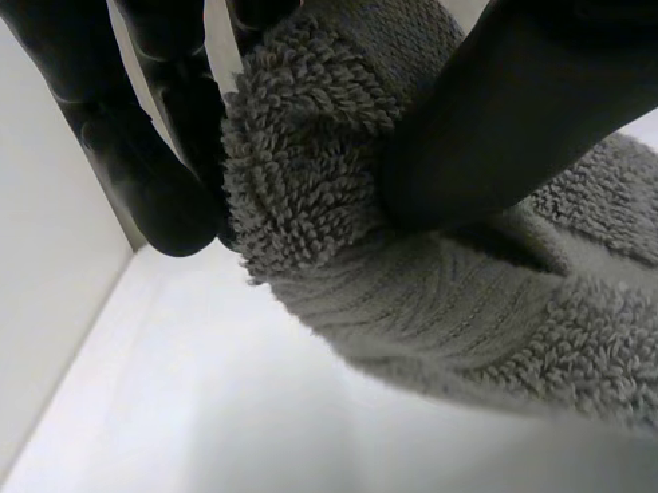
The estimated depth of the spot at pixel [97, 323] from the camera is 54.2 centimetres.
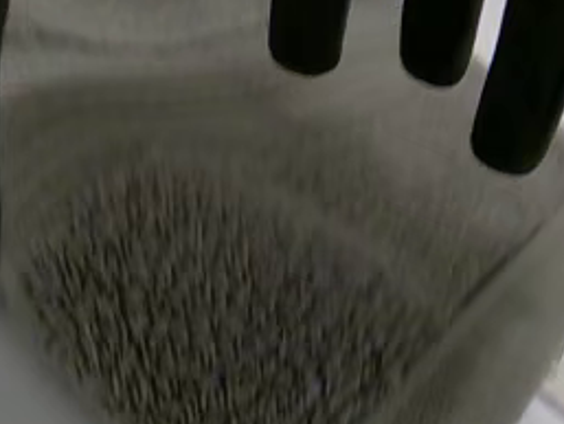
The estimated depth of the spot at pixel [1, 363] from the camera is 14.9 centimetres.
